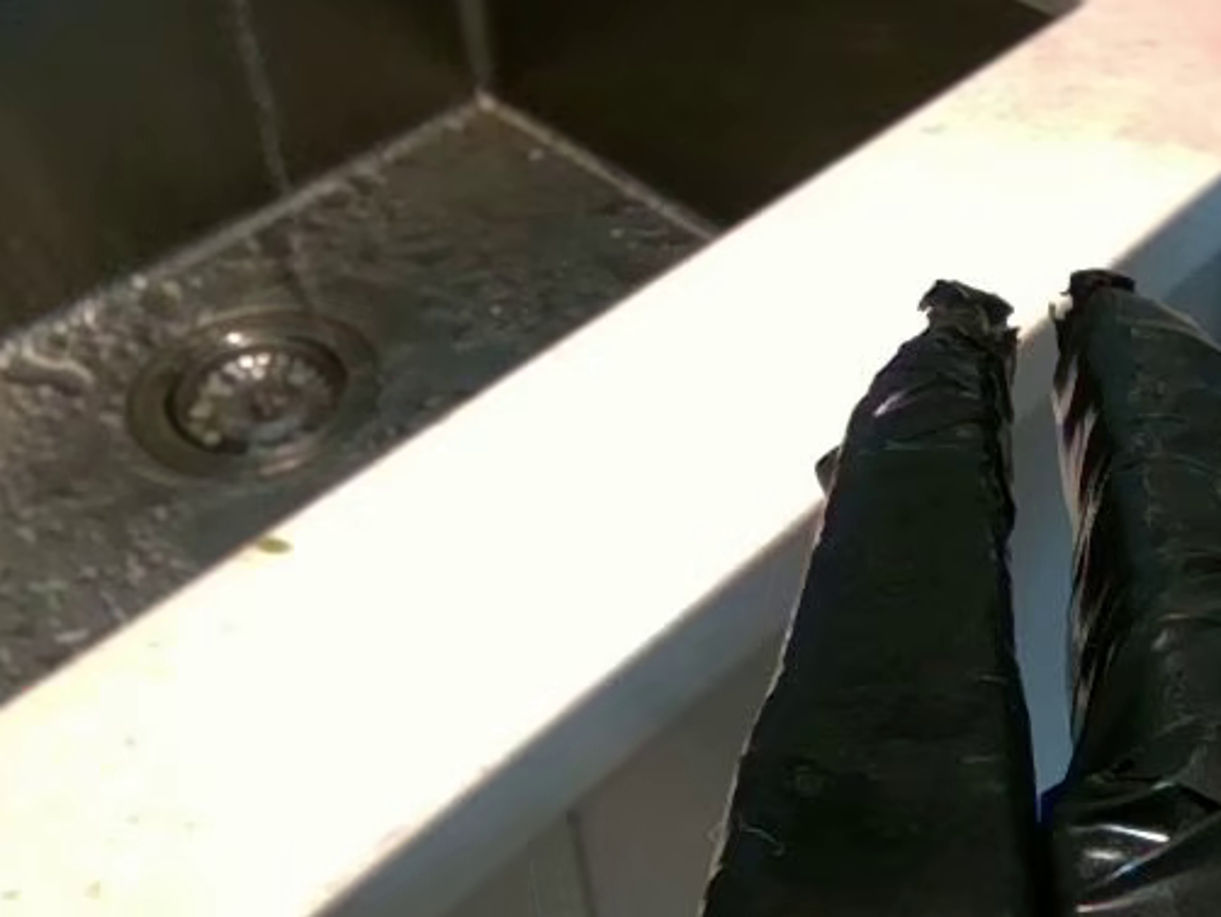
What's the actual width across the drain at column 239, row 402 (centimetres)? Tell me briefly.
I'd estimate 11.0 cm.
